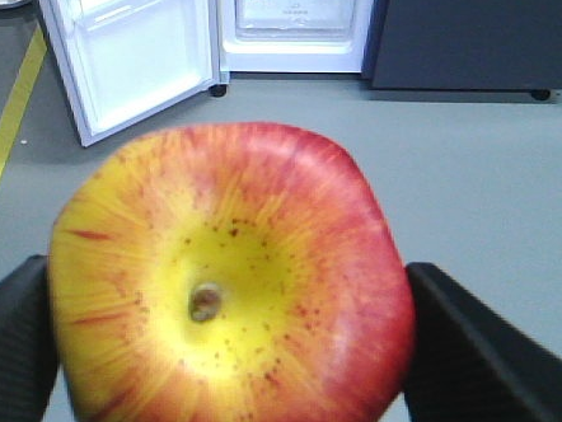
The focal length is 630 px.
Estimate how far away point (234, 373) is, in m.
0.099
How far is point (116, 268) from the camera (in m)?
0.101
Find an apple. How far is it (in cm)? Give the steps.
Pixel: (232, 295)
Edges: (53, 308), (409, 290)
Size in the image = sqrt((409 - 53)^2 + (308 - 290)^2) = 356 px
Actual size ≈ 6.0 cm
Depth = focal length * actual size / size in the image = 630 * 6.0 / 356 = 10.6 cm
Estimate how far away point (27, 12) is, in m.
1.892
